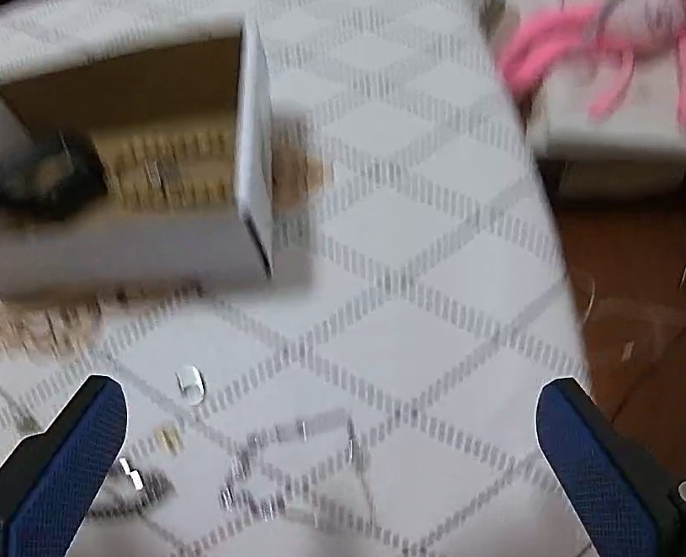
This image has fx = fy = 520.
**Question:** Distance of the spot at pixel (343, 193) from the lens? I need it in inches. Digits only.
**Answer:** 11.4

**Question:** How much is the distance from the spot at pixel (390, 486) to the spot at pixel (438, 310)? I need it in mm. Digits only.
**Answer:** 92

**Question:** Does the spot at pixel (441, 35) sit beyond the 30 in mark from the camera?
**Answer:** No

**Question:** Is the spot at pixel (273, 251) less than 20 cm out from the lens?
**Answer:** No

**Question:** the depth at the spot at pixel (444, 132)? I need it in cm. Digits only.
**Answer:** 30.3

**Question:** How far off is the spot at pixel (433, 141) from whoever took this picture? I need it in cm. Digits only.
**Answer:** 30.0

